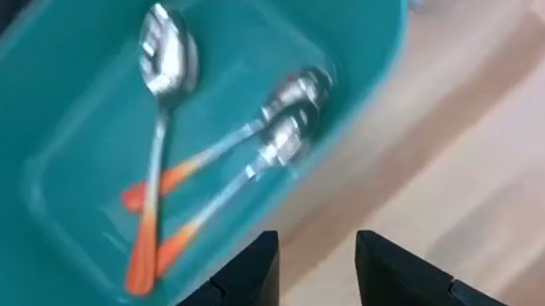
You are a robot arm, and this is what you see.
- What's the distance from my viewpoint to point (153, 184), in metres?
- 0.285 metres.
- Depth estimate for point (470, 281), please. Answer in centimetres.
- 26.0 centimetres.
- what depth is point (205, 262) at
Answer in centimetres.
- 27.7 centimetres.
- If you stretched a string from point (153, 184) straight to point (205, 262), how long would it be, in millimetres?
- 67 millimetres.
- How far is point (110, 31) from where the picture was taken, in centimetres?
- 28.3 centimetres.
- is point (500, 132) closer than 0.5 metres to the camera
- Yes.
